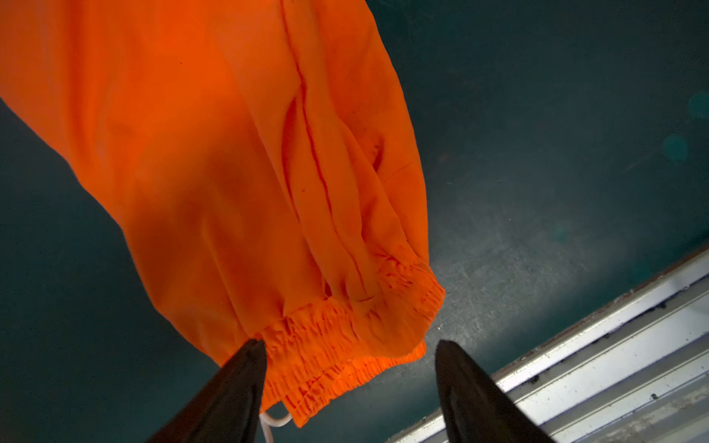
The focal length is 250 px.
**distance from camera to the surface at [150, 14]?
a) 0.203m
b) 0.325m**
a

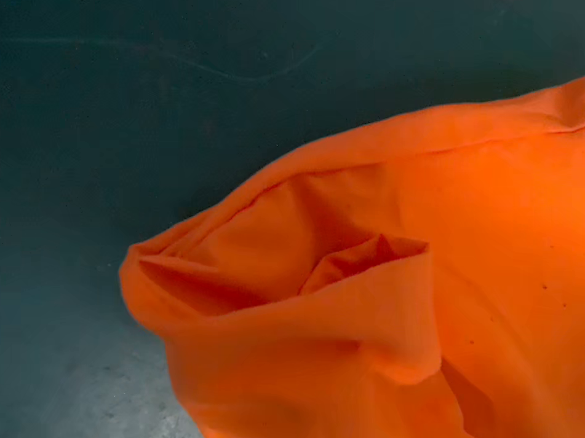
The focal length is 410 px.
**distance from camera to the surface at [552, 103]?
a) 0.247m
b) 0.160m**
b

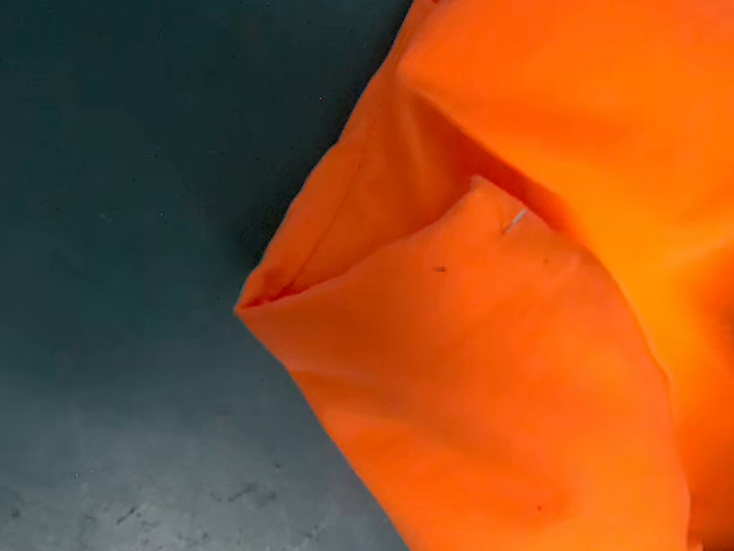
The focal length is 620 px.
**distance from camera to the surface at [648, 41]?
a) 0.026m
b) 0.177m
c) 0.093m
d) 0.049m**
b

